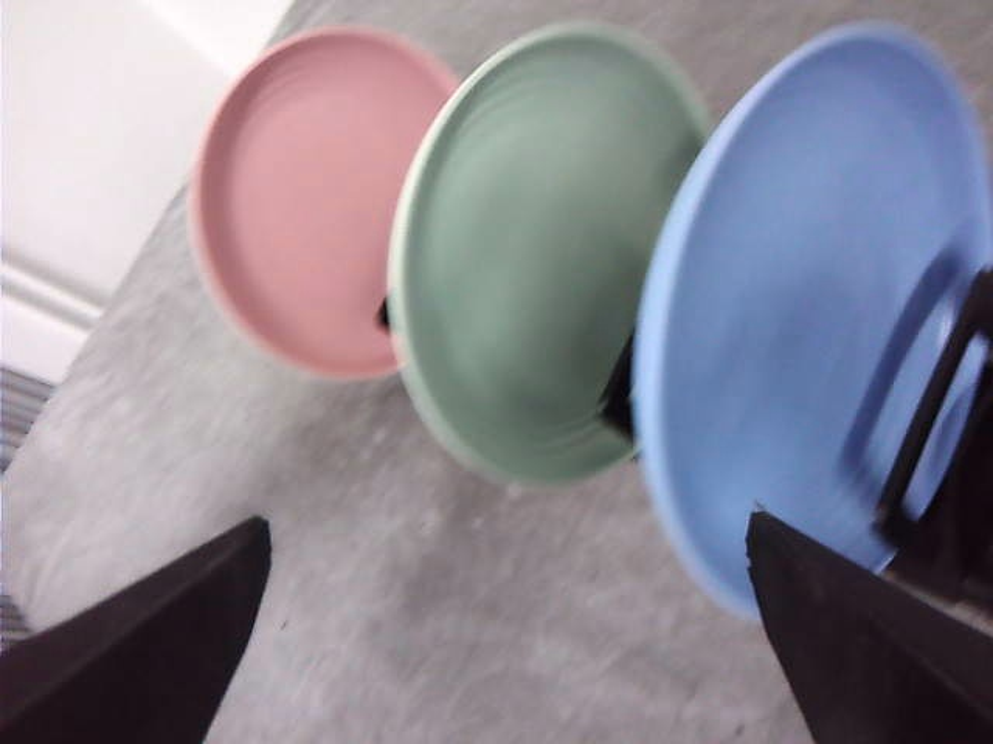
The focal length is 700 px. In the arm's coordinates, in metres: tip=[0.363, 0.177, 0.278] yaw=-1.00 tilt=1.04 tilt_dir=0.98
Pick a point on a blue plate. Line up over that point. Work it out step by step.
Blue plate: at (823, 248)
Spot straight below the gripper: (825, 689)
Gap right in the image ≈ 0.053 m
Gap up in the image ≈ 0.137 m
Image right, in the arm's axes = (cos(yaw), sin(yaw)) = (cos(-1.00), sin(-1.00)) = (0.540, -0.841)
Image up, in the arm's axes = (-sin(yaw), cos(yaw)) = (0.841, 0.540)
Move = gap right * image right + gap up * image up = 0.053 * (0.540, -0.841) + 0.137 * (0.841, 0.540) = (0.144, 0.029) m
New position = tip + move = (0.363, 0.177) + (0.144, 0.029) = (0.507, 0.206) m
Length of the move = sqrt(0.144^2 + 0.029^2) = 0.147 m
Already lined up (within 0.02 m)? 0.147 >= 0.02, so no
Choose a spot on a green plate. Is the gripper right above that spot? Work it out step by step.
Green plate: at (546, 174)
Spot straight below the gripper: (825, 689)
Gap right in the image ≈ -0.046 m
Gap up in the image ≈ 0.201 m
Image right, in the arm's axes = (cos(yaw), sin(yaw)) = (cos(-1.00), sin(-1.00)) = (0.540, -0.841)
Image up, in the arm's axes = (-sin(yaw), cos(yaw)) = (0.841, 0.540)
Move = gap right * image right + gap up * image up = -0.046 * (0.540, -0.841) + 0.201 * (0.841, 0.540) = (0.144, 0.147) m
New position = tip + move = (0.363, 0.177) + (0.144, 0.147) = (0.507, 0.324) m
Length of the move = sqrt(0.144^2 + 0.147^2) = 0.206 m
Lined up (within 0.02 m)? 0.206 >= 0.02, so no
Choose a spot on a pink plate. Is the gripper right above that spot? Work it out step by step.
Pink plate: at (315, 135)
Spot straight below the gripper: (825, 689)
Gap right in the image ≈ -0.186 m
Gap up in the image ≈ 0.290 m
Image right, in the arm's axes = (cos(yaw), sin(yaw)) = (cos(-1.00), sin(-1.00)) = (0.540, -0.841)
Image up, in the arm's axes = (-sin(yaw), cos(yaw)) = (0.841, 0.540)
Move = gap right * image right + gap up * image up = -0.186 * (0.540, -0.841) + 0.290 * (0.841, 0.540) = (0.143, 0.313) m
New position = tip + move = (0.363, 0.177) + (0.143, 0.313) = (0.506, 0.490) m
Length of the move = sqrt(0.143^2 + 0.313^2) = 0.344 m
Lined up (within 0.02 m)? 0.344 >= 0.02, so no
